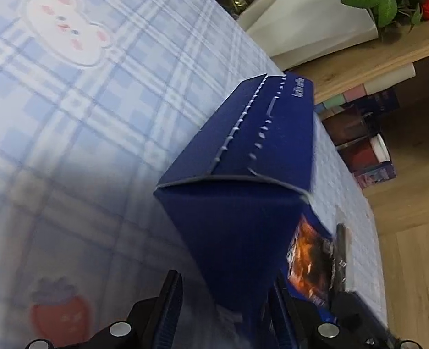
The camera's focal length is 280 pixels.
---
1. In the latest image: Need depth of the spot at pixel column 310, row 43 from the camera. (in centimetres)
38
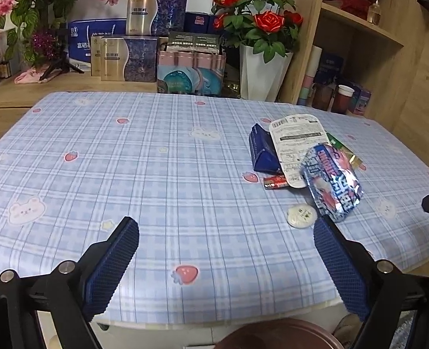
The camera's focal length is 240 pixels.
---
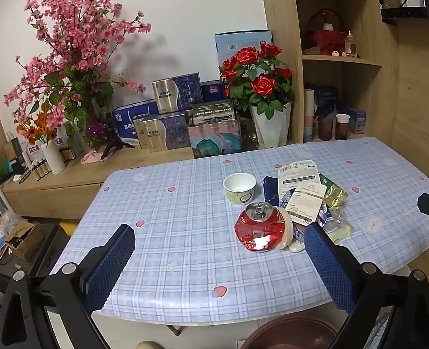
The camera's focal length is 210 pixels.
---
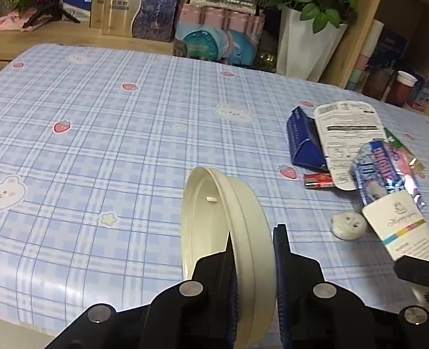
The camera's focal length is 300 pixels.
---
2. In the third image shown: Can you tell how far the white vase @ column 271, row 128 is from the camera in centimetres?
79
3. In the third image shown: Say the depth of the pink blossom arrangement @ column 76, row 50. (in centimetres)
69
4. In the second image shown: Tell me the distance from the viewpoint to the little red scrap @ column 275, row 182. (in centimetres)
38
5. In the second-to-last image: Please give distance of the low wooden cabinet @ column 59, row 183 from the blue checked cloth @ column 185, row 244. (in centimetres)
89
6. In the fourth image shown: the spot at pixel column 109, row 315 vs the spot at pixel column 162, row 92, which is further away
spot at pixel column 162, row 92
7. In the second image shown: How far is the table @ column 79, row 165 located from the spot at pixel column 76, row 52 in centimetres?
73
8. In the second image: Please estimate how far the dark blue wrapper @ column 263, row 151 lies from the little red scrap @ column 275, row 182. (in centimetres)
6
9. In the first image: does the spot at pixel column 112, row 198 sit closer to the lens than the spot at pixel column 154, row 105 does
Yes.
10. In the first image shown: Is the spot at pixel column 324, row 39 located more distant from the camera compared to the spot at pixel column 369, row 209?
No.
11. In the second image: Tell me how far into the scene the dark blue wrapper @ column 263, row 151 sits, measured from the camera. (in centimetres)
40
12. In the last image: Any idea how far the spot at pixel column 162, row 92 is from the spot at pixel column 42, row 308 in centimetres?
39
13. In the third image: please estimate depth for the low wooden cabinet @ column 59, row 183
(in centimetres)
90
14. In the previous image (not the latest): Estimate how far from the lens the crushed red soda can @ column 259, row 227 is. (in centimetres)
37
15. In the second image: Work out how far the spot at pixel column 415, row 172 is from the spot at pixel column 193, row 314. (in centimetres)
68
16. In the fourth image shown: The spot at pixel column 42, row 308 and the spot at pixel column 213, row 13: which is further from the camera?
spot at pixel column 213, row 13
